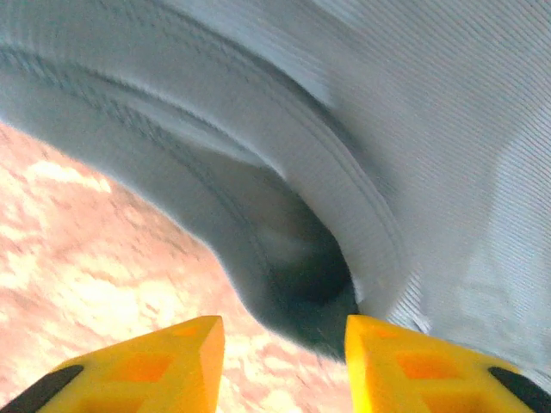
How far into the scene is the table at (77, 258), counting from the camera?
10.1 cm
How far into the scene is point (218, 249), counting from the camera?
10.8 cm
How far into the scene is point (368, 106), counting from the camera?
10.1 cm
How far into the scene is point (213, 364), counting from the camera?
8.2 cm
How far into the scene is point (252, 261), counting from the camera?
11.2 cm
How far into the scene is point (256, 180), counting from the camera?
10.2 cm
